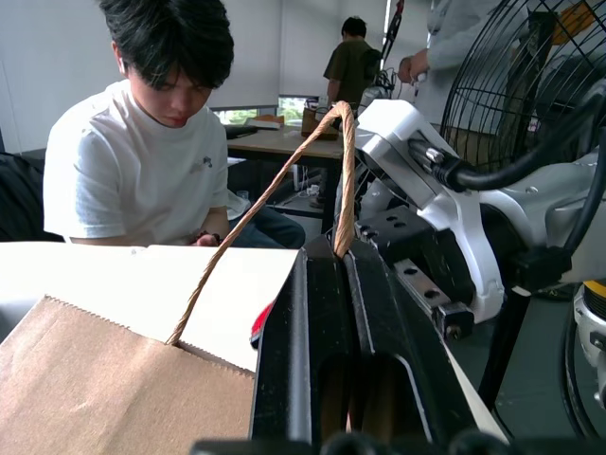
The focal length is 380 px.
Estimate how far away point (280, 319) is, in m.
0.07
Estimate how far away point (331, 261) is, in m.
0.08
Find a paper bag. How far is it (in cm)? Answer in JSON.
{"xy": [89, 388], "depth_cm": 12.8}
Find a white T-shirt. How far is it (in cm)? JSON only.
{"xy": [129, 175], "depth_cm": 79.2}
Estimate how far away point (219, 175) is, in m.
0.97
